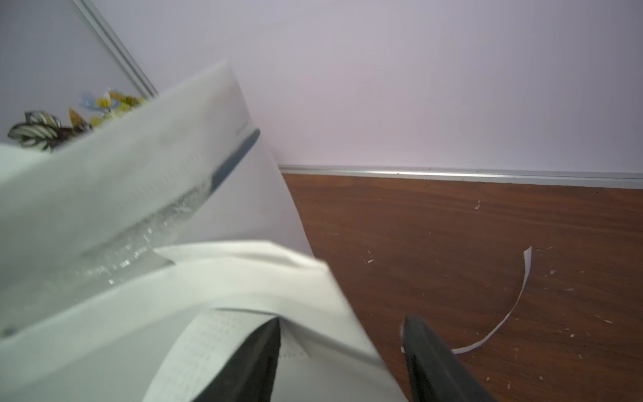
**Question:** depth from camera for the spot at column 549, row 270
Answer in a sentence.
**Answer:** Looking through the camera, the spot at column 549, row 270 is about 0.282 m away.

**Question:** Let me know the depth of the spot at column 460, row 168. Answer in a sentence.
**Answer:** Measured from the camera, the spot at column 460, row 168 is 0.440 m away.

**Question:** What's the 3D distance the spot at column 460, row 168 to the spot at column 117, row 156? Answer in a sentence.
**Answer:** The segment joining the spot at column 460, row 168 and the spot at column 117, row 156 has a length of 0.489 m.

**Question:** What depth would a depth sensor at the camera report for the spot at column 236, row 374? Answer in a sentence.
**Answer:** The depth of the spot at column 236, row 374 is 0.063 m.

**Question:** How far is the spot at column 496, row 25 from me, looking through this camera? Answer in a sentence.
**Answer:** The z-distance from the camera to the spot at column 496, row 25 is 0.292 m.

